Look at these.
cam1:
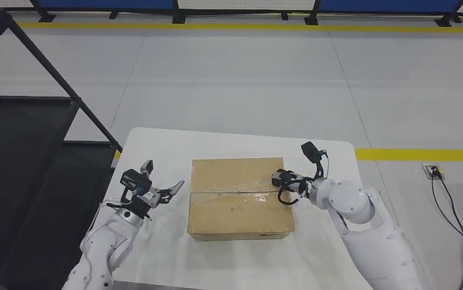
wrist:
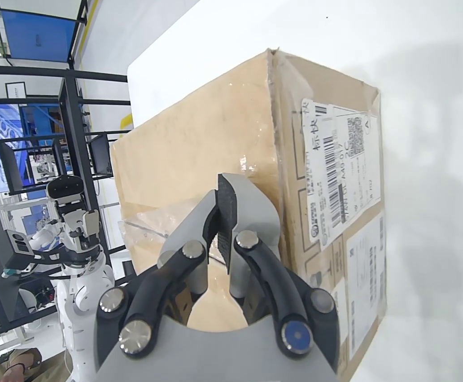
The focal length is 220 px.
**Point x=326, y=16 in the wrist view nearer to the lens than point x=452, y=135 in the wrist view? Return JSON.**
{"result": false}

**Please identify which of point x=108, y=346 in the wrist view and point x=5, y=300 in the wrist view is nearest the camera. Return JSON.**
{"result": "point x=108, y=346 in the wrist view"}

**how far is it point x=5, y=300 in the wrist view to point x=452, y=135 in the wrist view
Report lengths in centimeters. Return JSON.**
{"result_cm": 117.1}

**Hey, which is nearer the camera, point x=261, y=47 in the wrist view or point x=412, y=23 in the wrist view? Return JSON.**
{"result": "point x=412, y=23 in the wrist view"}

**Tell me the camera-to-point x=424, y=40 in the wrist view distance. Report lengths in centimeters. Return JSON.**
{"result_cm": 16.0}

